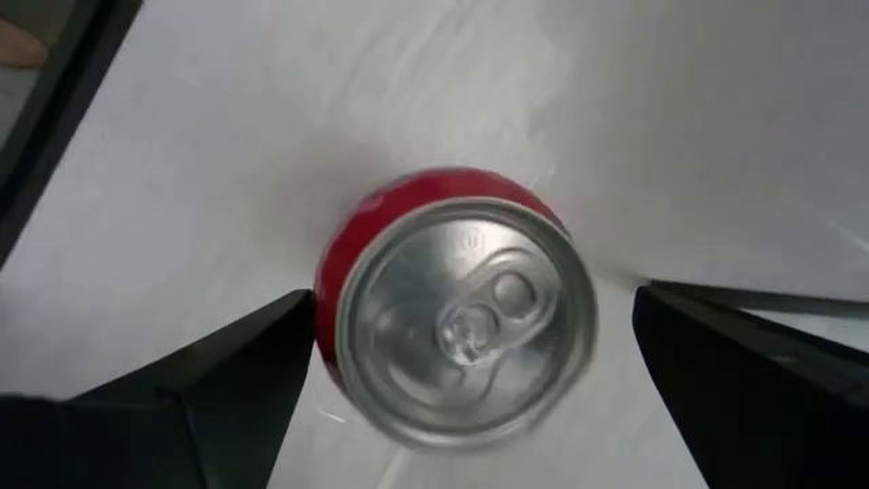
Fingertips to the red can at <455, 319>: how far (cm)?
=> 2.3
